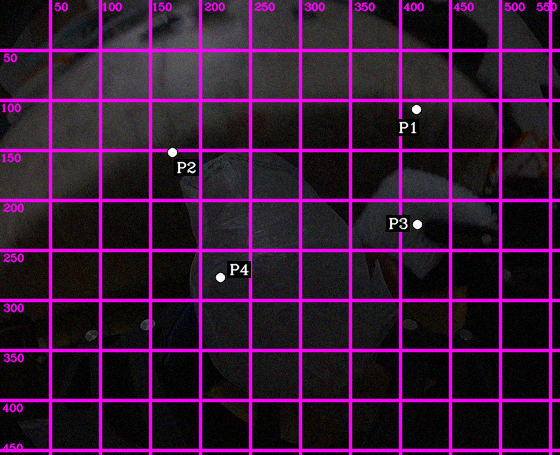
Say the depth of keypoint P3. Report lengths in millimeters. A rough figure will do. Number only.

124

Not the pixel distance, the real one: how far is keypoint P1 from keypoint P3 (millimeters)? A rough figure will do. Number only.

132

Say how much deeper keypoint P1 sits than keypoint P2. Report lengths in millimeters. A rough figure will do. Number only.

26

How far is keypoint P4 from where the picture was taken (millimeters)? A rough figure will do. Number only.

65

